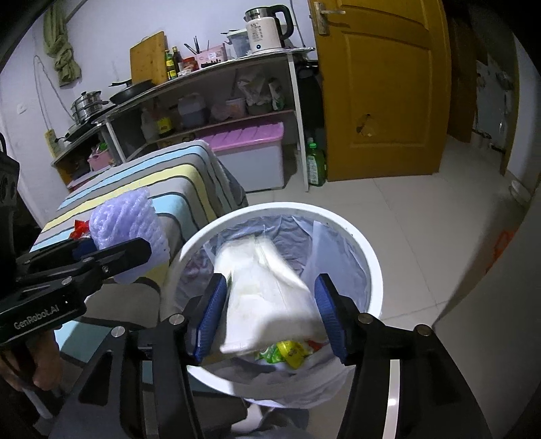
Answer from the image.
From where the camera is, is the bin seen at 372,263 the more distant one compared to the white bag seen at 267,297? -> Yep.
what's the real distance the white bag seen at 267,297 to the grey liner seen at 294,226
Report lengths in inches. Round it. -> 8 in.
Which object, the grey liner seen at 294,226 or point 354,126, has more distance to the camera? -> Point 354,126.
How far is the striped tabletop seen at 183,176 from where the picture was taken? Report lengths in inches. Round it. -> 13 in.
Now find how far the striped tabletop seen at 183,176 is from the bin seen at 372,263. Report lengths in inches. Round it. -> 12 in.
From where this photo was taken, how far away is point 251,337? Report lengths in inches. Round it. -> 3 in.
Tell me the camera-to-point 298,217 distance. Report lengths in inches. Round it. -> 11 in.
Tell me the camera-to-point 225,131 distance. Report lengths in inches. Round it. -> 43 in.
